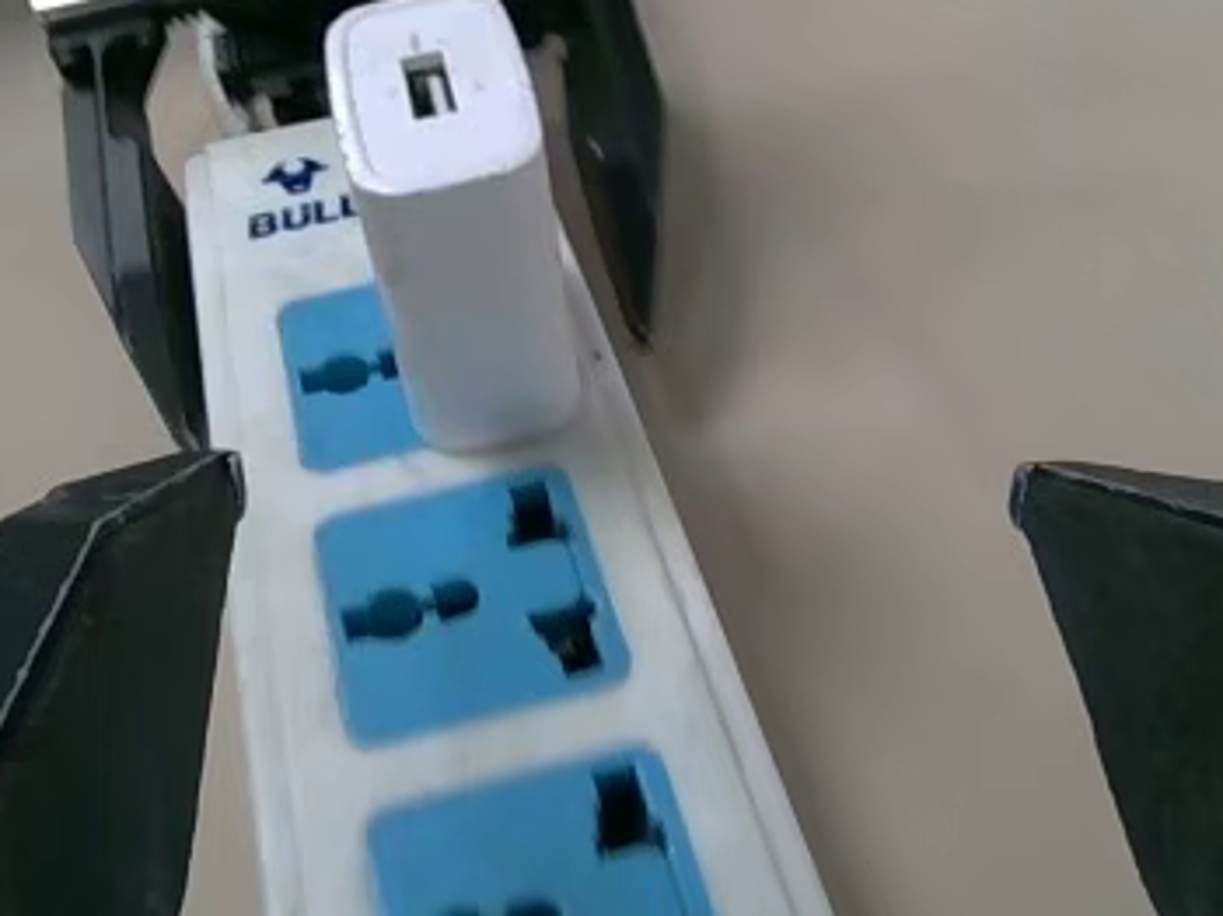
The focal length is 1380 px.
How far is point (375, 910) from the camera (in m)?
0.147
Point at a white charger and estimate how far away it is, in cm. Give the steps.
Position in the image: (431, 78)
Edge pixels: (369, 242), (552, 194)
Size in the image = sqrt((552 - 369)**2 + (242 - 194)**2) = 189 px
Real size ~ 2.2 cm
Depth = focal length * real size / size in the image = 1380 * 2.2 / 189 = 16.1 cm
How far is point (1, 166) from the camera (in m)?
0.297
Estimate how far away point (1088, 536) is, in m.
0.094
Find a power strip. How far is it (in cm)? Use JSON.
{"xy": [529, 844], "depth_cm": 15.1}
